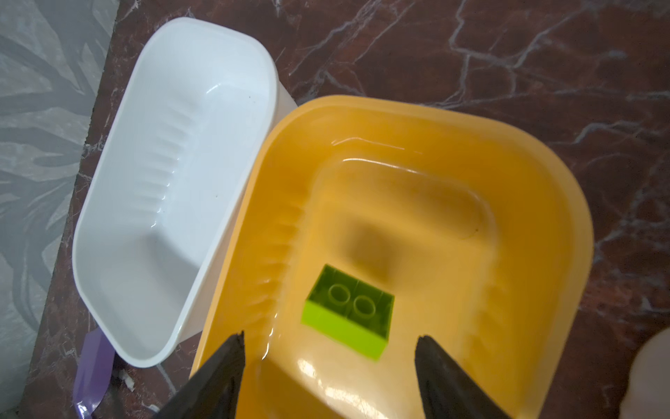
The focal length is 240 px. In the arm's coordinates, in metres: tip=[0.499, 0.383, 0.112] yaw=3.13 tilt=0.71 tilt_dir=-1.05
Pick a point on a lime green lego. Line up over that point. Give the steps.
Lime green lego: at (347, 310)
Spot straight below the gripper: (348, 321)
Gap right in the picture ≈ -0.001 m
Gap up in the picture ≈ 0.004 m
Picture right, in the arm's axes = (cos(yaw), sin(yaw)) = (cos(3.13), sin(3.13)) = (-1.000, 0.012)
Picture up, in the arm's axes = (-sin(yaw), cos(yaw)) = (-0.012, -1.000)
Move = gap right · picture right + gap up · picture up = -0.001 · (-1.000, 0.012) + 0.004 · (-0.012, -1.000) = (0.001, -0.004) m
Target = tip + move = (0.499, 0.383) + (0.001, -0.004) = (0.500, 0.379) m
Length of the move = √(0.001² + (-0.004)²) = 0.004 m
Lined up already (within 0.02 m)? 0.004 < 0.02, so yes
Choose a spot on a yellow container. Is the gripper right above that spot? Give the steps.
Yellow container: at (429, 199)
Spot straight below the gripper: (348, 321)
Gap right in the picture ≈ 0.043 m
Gap up in the picture ≈ 0.066 m
Picture right, in the arm's axes = (cos(yaw), sin(yaw)) = (cos(3.13), sin(3.13)) = (-1.000, 0.012)
Picture up, in the arm's axes = (-sin(yaw), cos(yaw)) = (-0.012, -1.000)
Move = gap right · picture right + gap up · picture up = 0.043 · (-1.000, 0.012) + 0.066 · (-0.012, -1.000) = (-0.044, -0.065) m
Target = tip + move = (0.499, 0.383) + (-0.044, -0.065) = (0.455, 0.318) m
Length of the move = √((-0.044)² + (-0.065)²) = 0.078 m
Lined up (within 0.02 m)? 0.078 ≥ 0.02, so no
